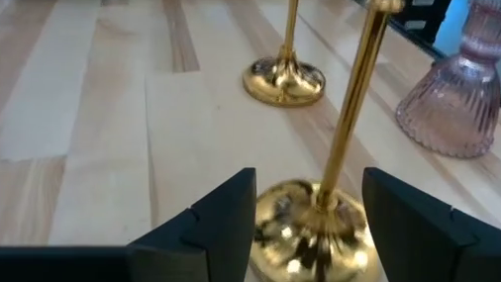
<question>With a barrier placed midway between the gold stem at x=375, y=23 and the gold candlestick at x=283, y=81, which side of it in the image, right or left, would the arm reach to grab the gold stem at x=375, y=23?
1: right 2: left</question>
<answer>1</answer>
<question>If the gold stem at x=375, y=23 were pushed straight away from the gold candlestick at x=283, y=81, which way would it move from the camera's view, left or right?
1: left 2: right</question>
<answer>2</answer>
